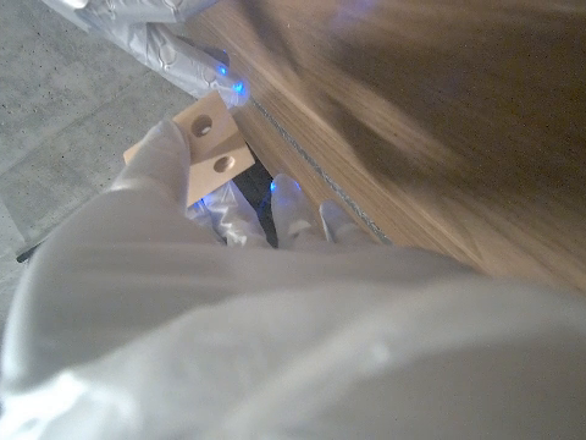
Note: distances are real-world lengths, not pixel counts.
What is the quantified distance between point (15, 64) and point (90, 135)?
0.212 meters

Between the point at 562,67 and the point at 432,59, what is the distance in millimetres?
44

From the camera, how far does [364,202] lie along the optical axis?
26.8 centimetres

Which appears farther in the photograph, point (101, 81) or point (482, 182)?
point (101, 81)

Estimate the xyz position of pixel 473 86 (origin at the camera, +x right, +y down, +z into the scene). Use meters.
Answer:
(0.068, -0.047, 0.119)

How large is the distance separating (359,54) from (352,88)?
25mm

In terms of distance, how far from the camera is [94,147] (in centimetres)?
75.3

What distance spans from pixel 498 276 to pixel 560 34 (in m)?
0.111

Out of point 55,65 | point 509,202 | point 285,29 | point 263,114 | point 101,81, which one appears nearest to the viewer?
point 509,202

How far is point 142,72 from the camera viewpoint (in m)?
0.710

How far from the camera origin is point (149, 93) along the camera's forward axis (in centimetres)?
75.2

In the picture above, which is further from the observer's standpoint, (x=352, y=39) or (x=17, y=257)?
(x=17, y=257)

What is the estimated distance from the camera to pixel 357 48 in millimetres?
164

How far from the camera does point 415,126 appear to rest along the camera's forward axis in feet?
0.515

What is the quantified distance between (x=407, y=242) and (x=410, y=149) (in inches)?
3.46

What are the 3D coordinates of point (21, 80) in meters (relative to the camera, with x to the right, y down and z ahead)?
(-0.656, -0.313, 0.570)

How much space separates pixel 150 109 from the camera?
2.565ft

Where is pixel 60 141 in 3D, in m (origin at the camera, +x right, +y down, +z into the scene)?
(-0.667, -0.209, 0.690)

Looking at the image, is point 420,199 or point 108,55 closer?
point 420,199

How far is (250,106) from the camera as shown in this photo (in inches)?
19.16

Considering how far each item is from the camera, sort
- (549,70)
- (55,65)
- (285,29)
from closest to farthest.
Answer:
(549,70), (285,29), (55,65)

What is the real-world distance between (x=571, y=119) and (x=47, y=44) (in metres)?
0.879

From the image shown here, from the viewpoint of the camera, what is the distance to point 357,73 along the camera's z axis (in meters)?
0.176
